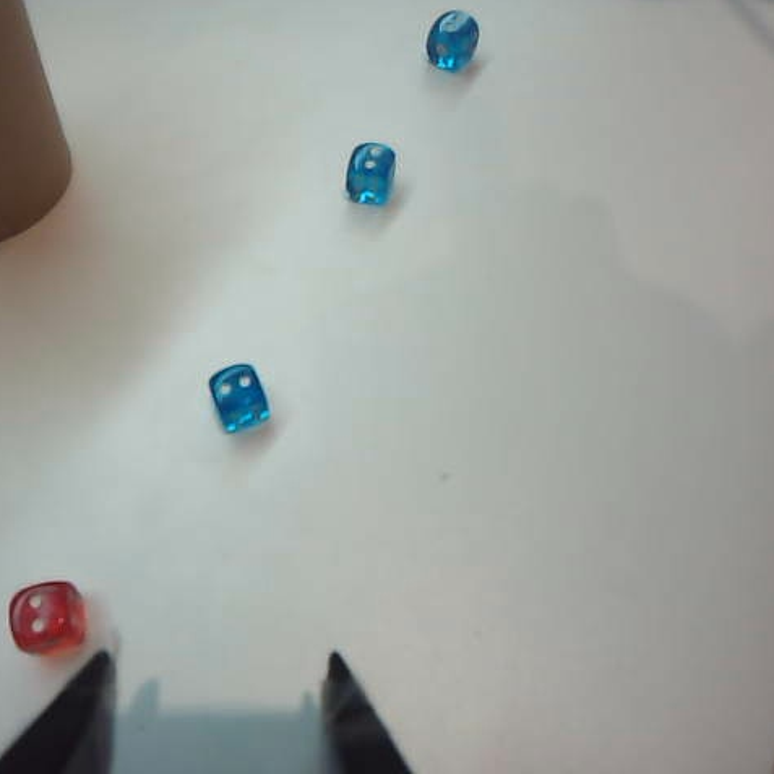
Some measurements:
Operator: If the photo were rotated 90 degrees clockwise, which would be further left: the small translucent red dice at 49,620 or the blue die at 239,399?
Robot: the small translucent red dice
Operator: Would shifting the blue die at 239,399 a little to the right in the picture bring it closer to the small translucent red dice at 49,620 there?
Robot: no
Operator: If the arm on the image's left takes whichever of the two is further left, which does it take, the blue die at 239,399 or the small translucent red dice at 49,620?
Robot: the small translucent red dice
